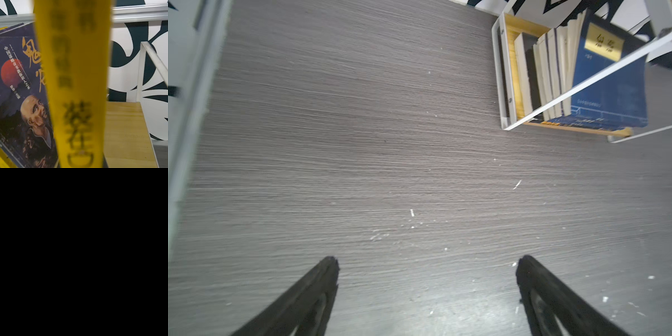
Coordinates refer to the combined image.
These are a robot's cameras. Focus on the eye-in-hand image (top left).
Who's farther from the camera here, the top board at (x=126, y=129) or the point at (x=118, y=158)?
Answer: The top board at (x=126, y=129).
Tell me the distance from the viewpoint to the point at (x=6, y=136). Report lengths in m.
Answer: About 0.188 meters.
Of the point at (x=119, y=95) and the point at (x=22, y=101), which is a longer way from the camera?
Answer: The point at (x=119, y=95).
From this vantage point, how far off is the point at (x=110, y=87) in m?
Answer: About 0.456 meters.
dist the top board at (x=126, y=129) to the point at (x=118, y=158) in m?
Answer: About 0.062 meters.
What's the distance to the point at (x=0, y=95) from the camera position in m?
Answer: About 0.187 meters.
